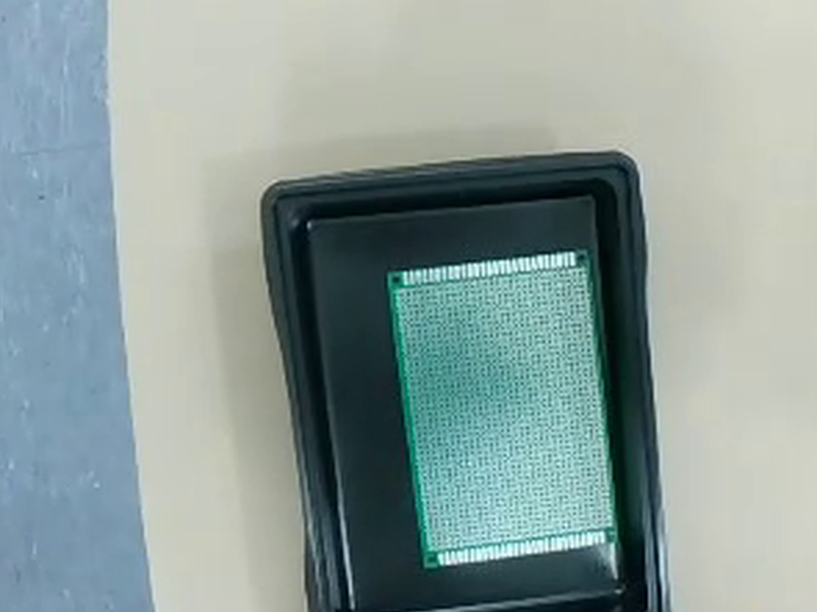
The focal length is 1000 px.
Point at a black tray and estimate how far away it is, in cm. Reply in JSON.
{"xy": [394, 610], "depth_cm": 39.7}
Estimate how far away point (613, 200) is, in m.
0.365
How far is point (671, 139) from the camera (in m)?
0.395
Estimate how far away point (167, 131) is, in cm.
37.9
